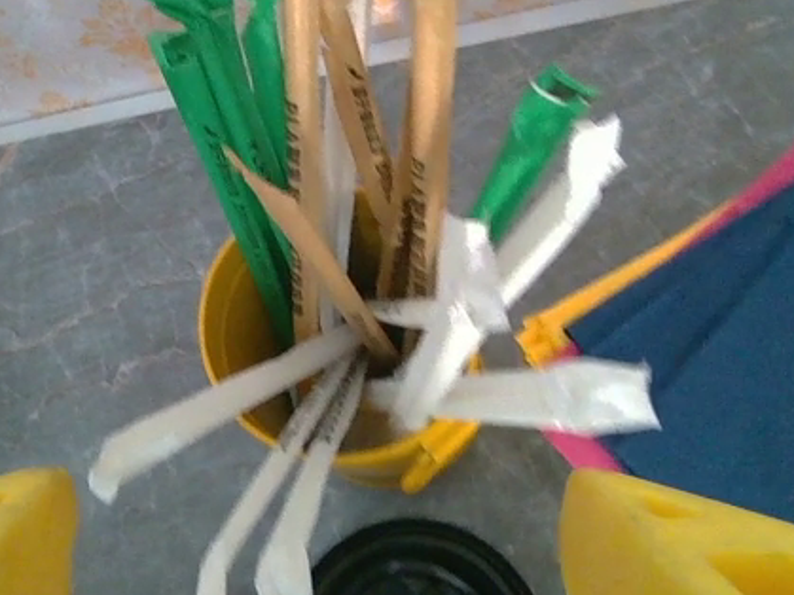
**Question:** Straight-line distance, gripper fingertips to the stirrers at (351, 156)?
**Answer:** Roughly 14.9 cm.

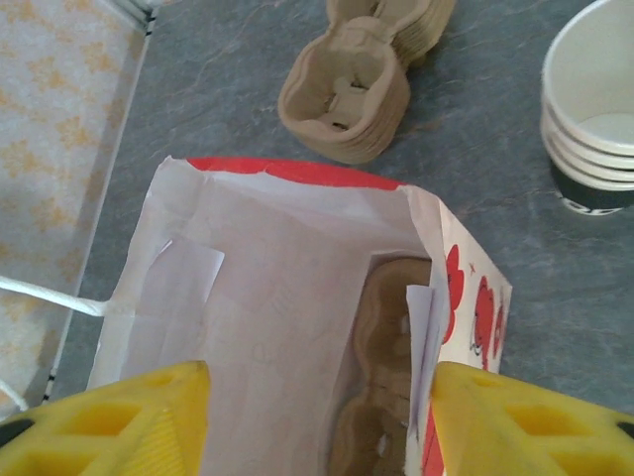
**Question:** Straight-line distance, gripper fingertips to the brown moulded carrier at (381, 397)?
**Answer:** Roughly 25.1 cm.

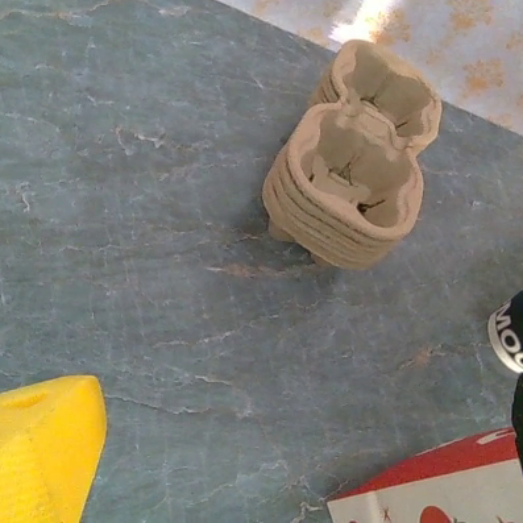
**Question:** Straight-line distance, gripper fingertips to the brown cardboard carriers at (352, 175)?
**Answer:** Roughly 33.4 cm.

